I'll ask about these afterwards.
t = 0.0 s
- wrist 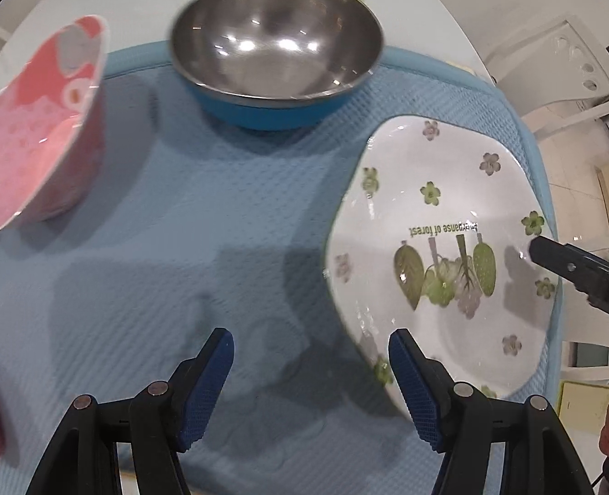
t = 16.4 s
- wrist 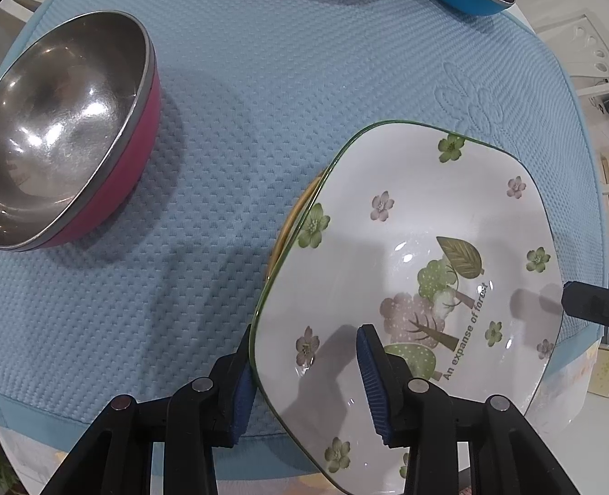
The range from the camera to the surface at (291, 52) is 14cm.
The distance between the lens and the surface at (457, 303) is 13cm.
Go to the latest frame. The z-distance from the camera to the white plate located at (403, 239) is 13cm.
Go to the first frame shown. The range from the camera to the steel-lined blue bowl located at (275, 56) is 17cm.
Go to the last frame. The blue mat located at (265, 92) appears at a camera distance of 14cm.
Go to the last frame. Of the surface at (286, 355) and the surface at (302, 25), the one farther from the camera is the surface at (302, 25).
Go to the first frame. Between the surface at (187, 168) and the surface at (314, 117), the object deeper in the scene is the surface at (187, 168).
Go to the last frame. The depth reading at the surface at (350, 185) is 10cm.
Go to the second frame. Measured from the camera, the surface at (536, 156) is 19cm away.
